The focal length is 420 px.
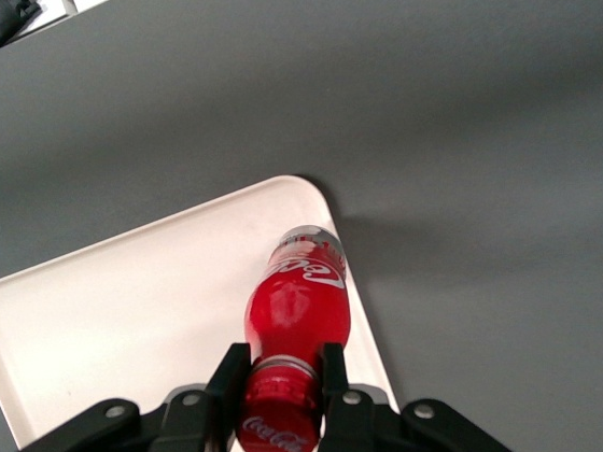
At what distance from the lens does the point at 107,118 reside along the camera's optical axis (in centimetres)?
35.5

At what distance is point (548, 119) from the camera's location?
30.2 cm

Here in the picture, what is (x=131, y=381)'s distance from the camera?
1.273ft

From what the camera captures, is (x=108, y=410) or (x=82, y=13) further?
(x=82, y=13)

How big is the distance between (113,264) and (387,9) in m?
0.312

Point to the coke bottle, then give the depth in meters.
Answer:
(298, 308), 0.170 meters

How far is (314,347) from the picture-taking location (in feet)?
0.513

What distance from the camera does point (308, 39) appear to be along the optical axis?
321mm

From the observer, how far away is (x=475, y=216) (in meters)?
0.321

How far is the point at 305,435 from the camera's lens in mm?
122

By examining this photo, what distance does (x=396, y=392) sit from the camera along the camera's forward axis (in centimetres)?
35.2

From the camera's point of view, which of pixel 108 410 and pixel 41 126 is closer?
pixel 108 410

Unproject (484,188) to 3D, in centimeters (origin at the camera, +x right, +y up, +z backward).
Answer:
(14.0, 2.9, -31.7)

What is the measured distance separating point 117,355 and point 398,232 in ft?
0.918

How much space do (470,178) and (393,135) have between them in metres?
0.067

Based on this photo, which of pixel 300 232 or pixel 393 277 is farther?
pixel 393 277

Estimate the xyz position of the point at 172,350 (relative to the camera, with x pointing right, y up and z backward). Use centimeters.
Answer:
(-11.7, -11.3, -37.7)

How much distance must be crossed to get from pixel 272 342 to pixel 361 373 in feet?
0.729
